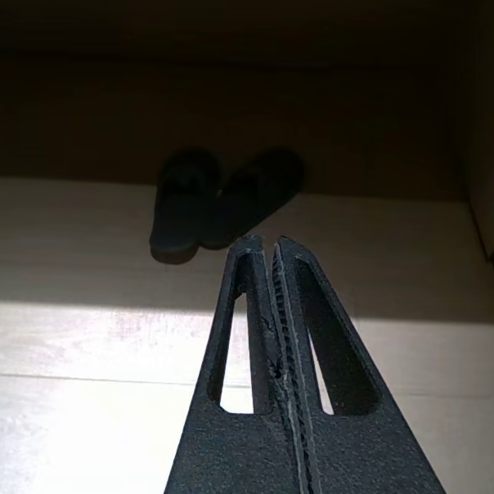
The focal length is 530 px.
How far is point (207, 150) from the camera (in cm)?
102.2
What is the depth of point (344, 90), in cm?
114.9
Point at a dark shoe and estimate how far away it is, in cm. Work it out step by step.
Pixel: (188, 181)
Opposite edges: (156, 198), (210, 213)
Apparent size = √((210 − 156)² + (213 − 198)²) = 56 px
Actual size ≈ 10.1 cm
Depth = focal length × actual size ÷ apparent size = 530 × 10.1 ÷ 56 = 95.6 cm
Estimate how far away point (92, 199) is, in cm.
93.7
